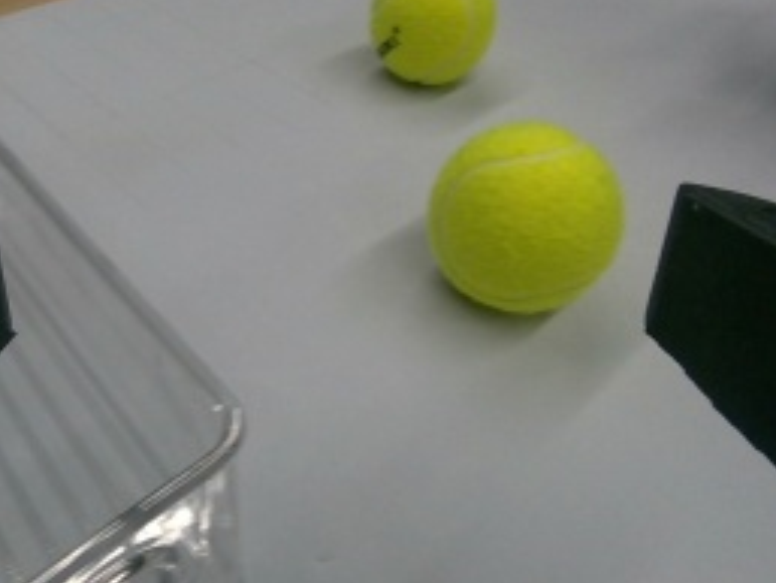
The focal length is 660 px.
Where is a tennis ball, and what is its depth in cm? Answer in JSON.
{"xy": [526, 197], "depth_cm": 20.3}
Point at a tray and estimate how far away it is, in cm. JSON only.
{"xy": [64, 508], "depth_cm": 18.4}
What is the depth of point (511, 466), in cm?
19.7
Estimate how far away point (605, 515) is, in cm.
18.6
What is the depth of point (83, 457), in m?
0.20
